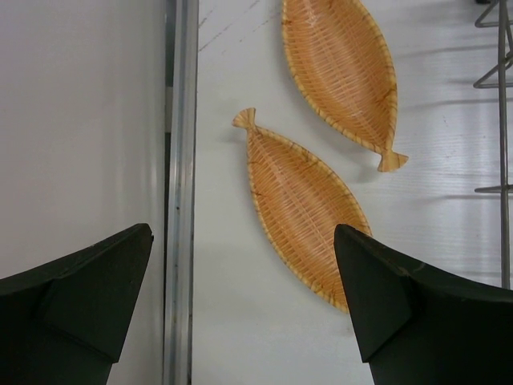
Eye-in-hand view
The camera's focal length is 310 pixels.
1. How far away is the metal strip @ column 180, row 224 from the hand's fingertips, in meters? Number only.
0.334
